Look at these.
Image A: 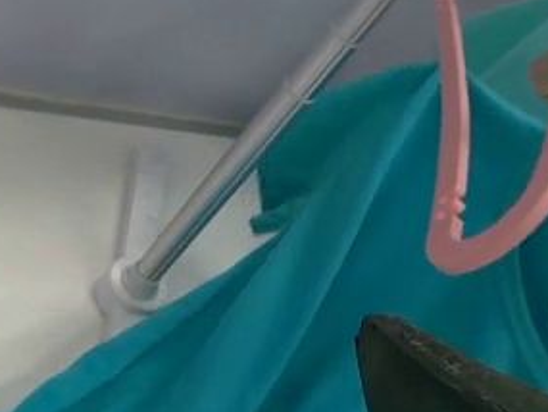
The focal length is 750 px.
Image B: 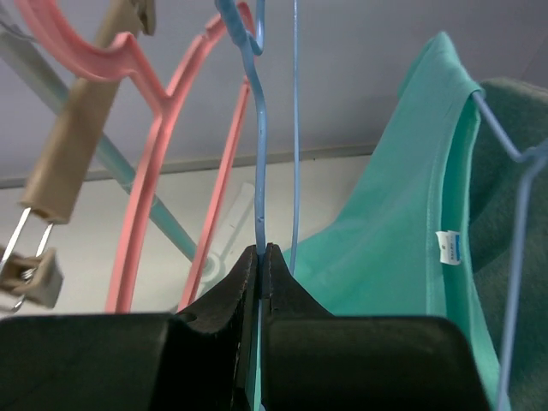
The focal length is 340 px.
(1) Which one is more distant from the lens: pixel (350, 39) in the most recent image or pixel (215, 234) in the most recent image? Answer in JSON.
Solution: {"value": "pixel (215, 234) in the most recent image"}
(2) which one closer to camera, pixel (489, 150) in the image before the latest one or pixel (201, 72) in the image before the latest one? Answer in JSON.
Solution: {"value": "pixel (489, 150) in the image before the latest one"}
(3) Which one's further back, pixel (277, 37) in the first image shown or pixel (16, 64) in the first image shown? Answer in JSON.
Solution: {"value": "pixel (277, 37) in the first image shown"}
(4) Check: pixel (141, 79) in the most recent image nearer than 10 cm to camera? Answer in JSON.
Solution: {"value": false}
